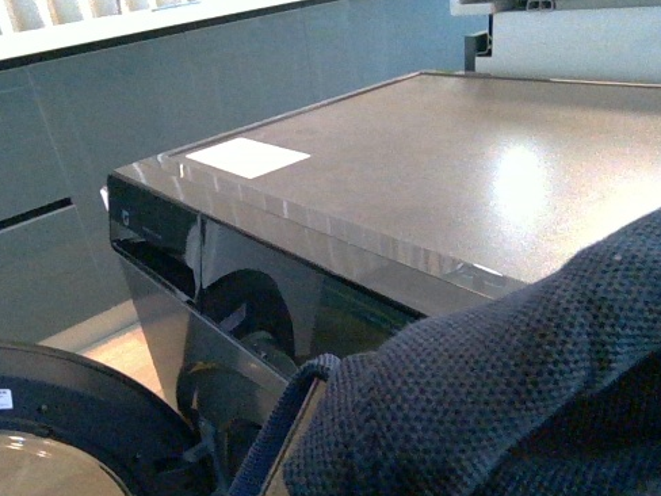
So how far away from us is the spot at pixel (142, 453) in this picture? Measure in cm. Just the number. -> 58.4
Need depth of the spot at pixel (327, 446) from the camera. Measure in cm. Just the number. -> 6.5
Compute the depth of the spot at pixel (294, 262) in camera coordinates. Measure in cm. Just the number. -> 34.8
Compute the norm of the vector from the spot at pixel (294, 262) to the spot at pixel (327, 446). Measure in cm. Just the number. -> 28.4
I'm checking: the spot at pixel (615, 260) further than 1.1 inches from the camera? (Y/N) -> Y
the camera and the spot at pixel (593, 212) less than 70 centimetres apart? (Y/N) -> Y
